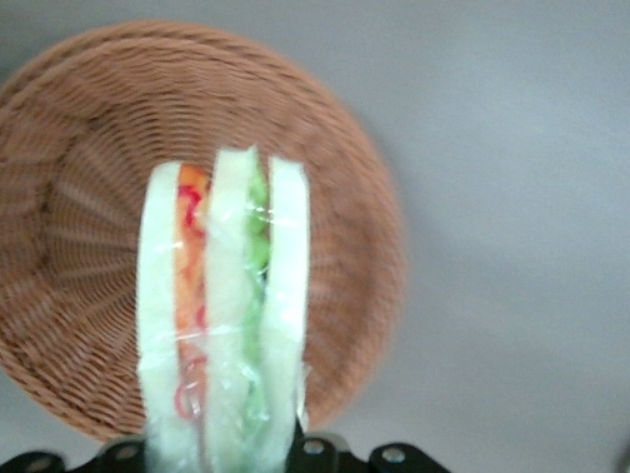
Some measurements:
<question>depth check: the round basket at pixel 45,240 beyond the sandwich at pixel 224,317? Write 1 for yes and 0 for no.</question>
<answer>1</answer>
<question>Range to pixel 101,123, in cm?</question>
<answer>32.0 centimeters</answer>
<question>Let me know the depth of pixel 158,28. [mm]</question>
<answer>272 millimeters</answer>
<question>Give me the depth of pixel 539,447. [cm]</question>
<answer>38.9 centimeters</answer>
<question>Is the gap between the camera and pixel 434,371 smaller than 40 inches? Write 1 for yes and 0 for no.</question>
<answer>1</answer>
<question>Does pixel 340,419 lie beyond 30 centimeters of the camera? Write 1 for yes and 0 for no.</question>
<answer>1</answer>
